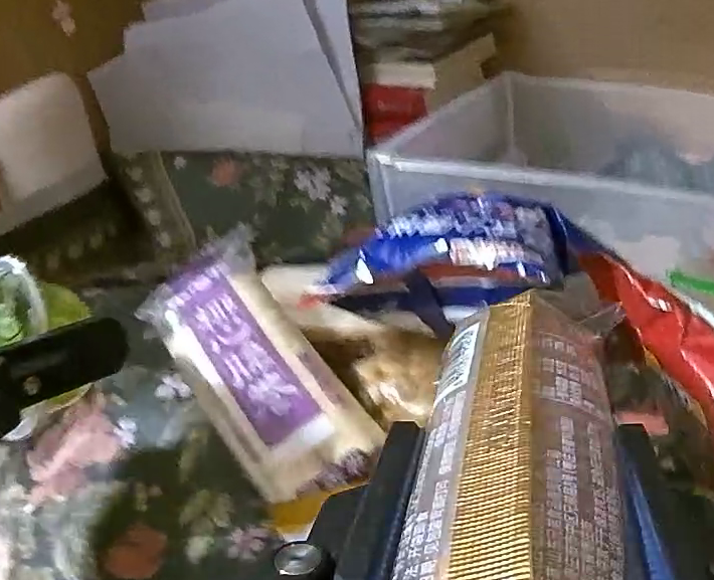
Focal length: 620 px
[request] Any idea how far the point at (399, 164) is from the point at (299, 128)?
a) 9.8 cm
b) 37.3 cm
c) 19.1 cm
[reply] c)
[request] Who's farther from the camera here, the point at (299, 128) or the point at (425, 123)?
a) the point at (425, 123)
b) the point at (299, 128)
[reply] b)
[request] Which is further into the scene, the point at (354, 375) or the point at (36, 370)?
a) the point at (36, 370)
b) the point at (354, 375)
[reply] b)
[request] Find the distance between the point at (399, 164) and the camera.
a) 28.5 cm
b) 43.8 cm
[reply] a)
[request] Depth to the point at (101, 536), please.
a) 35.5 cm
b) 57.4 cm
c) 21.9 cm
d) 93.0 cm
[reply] c)
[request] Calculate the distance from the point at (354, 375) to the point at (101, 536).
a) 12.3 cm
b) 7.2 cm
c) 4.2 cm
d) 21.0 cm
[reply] a)
